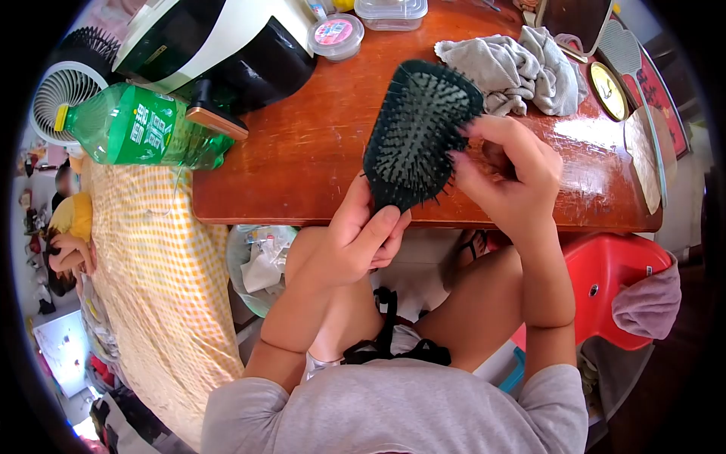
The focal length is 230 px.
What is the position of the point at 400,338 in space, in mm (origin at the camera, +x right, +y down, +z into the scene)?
(70, 221, 414)

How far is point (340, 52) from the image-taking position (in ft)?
0.897

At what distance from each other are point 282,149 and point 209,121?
127 millimetres

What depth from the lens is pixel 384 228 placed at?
0.187 m

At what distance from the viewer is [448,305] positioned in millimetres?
404

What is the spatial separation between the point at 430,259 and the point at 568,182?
20.97 inches

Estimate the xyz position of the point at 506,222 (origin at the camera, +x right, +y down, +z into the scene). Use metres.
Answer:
(0.107, -0.002, 0.153)

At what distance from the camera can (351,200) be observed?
189mm

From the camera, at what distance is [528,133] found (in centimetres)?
10.8

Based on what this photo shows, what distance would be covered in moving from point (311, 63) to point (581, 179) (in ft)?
1.612

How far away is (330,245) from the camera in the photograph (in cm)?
19.8

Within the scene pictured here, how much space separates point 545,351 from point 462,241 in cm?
51.2

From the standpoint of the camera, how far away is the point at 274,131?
0.332 meters

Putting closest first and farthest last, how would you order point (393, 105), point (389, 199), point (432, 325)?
point (393, 105)
point (389, 199)
point (432, 325)

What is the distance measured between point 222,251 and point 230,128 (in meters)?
0.400

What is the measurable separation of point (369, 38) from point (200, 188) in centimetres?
41.6

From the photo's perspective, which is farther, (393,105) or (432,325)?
(432,325)

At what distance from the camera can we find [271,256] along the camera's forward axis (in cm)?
58.1

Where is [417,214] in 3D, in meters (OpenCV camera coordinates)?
(0.072, -0.015, 0.312)

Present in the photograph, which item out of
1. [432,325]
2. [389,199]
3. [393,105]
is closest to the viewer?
[393,105]

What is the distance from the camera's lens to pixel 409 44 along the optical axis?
0.280m

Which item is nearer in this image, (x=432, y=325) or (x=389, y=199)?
(x=389, y=199)
